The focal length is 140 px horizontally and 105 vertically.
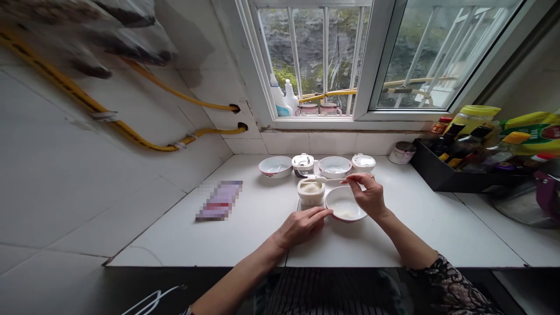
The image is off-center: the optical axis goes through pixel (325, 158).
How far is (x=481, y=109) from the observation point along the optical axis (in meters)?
0.420

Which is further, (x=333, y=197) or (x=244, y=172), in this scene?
(x=244, y=172)

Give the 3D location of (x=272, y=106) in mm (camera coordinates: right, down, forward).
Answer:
(-207, -269, 537)

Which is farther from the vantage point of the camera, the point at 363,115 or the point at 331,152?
the point at 331,152

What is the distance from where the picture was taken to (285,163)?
0.553 meters

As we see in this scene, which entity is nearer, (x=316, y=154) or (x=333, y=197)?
(x=333, y=197)

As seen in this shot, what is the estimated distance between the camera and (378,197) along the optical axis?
27.7 cm

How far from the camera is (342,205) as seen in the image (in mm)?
392

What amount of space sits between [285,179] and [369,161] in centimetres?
31.3

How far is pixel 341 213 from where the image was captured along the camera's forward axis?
0.367 m

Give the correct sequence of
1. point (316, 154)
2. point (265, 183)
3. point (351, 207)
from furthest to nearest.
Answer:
point (316, 154) → point (265, 183) → point (351, 207)

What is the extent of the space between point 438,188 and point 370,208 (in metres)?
0.316

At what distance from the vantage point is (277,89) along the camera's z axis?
54.8cm

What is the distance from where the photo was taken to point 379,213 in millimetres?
280

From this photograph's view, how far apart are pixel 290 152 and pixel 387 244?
1.754 ft

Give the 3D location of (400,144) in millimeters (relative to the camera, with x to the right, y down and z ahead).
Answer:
(308, -78, 572)

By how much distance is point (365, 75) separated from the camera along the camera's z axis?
42.7cm

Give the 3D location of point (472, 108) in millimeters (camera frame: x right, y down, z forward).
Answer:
(463, -208, 432)

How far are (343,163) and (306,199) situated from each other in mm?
244

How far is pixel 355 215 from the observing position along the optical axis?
35.8 cm

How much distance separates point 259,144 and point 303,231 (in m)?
0.504

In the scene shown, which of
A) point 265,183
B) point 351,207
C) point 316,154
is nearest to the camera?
point 351,207

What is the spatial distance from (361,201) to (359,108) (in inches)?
16.84
